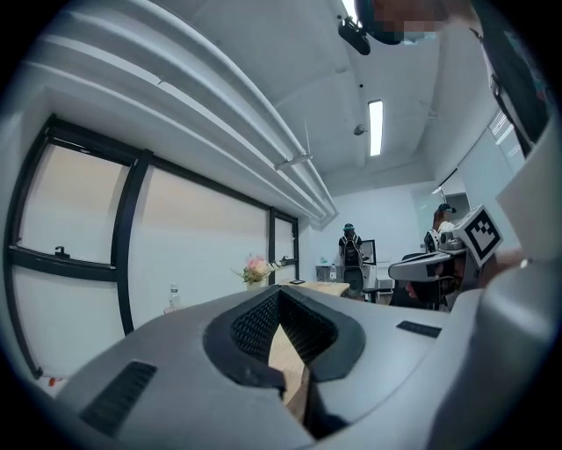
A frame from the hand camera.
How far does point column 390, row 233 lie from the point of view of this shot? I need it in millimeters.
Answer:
2587
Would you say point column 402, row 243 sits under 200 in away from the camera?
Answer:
yes
